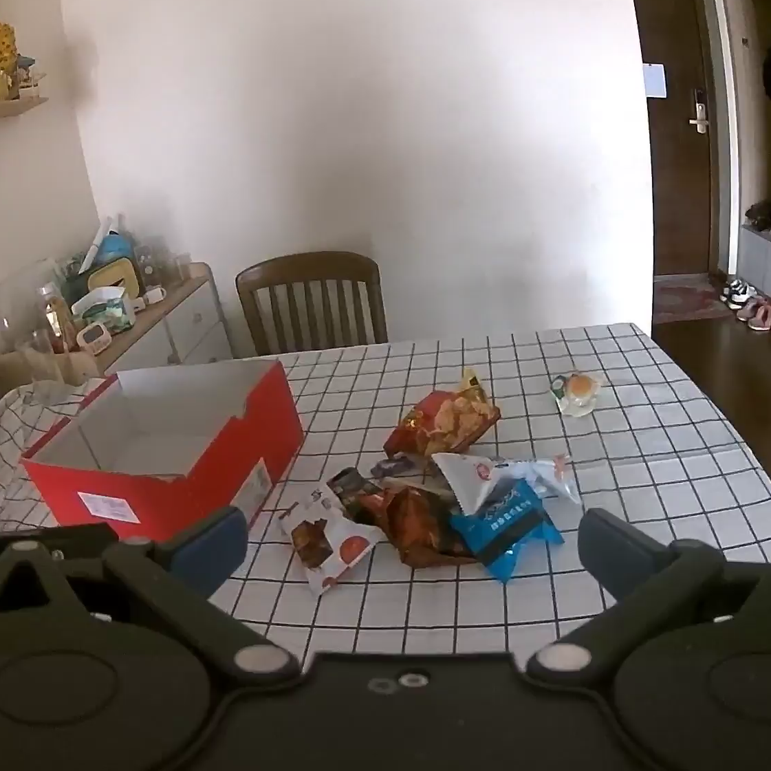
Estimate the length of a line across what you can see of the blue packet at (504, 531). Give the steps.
Actual size ≈ 6.6 cm
Edge pixels: (473, 553), (542, 505)
Apparent size = sqrt((542 - 473)^2 + (553 - 505)^2) = 84 px
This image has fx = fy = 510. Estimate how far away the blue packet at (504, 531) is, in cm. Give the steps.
Distance = focal length * actual size / apparent size = 510 * 6.6 / 84 = 40.1 cm
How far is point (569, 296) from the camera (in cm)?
136.8
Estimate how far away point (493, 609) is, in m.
0.358
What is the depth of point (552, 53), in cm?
103.7
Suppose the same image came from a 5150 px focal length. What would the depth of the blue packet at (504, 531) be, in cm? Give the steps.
Distance = focal length * actual size / apparent size = 5150 * 6.6 / 84 = 404.6 cm
